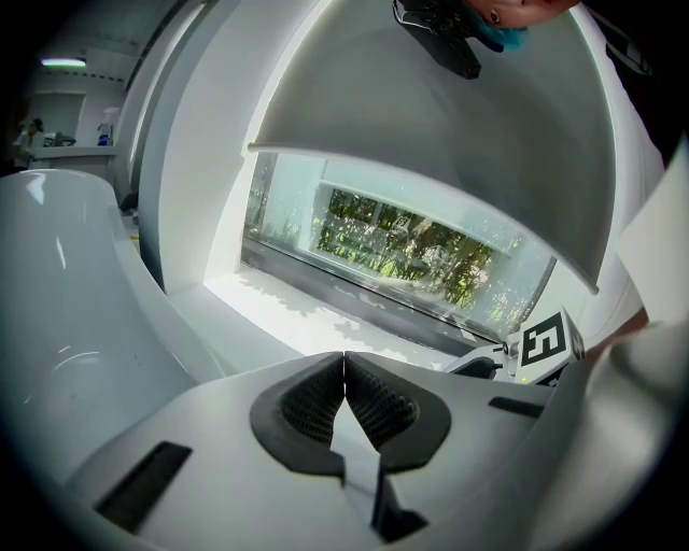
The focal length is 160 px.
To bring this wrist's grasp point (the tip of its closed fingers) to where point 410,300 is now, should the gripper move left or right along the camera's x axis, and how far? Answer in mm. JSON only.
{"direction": "right", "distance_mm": 186}

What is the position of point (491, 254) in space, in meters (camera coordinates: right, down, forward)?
(0.508, -0.069, 0.447)

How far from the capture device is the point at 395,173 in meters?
0.20

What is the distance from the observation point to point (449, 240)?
49.2 cm

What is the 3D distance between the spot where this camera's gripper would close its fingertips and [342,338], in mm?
218

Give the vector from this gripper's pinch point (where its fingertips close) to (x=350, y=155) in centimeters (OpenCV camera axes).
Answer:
(0.1, -23.3, 10.2)

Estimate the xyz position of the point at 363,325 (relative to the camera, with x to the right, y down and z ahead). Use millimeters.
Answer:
(44, 121, 372)

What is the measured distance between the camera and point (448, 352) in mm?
347

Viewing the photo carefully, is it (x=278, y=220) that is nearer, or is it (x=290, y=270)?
(x=290, y=270)

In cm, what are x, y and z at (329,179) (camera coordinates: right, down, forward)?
(-5.4, -35.9, 55.7)

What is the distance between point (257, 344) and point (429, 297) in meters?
0.53

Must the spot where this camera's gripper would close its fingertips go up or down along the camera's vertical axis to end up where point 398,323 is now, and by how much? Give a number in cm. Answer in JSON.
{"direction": "down", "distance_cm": 6.2}

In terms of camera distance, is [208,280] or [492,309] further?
[492,309]

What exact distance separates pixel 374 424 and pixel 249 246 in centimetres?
52.3

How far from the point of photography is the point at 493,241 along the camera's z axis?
1.433ft

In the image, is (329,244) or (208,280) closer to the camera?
(208,280)

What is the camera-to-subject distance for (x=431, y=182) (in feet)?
0.63

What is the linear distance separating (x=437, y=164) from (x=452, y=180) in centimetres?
3.1

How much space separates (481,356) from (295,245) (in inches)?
26.17

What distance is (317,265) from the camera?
0.48 m

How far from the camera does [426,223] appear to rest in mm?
501

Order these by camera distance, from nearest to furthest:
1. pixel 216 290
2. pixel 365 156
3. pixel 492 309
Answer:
pixel 365 156 → pixel 216 290 → pixel 492 309

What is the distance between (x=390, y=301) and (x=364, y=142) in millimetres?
358

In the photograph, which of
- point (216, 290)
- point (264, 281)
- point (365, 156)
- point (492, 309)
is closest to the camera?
point (365, 156)

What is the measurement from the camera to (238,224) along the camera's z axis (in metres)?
0.35

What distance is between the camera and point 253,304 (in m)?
0.32

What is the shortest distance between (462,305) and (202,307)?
0.74 meters
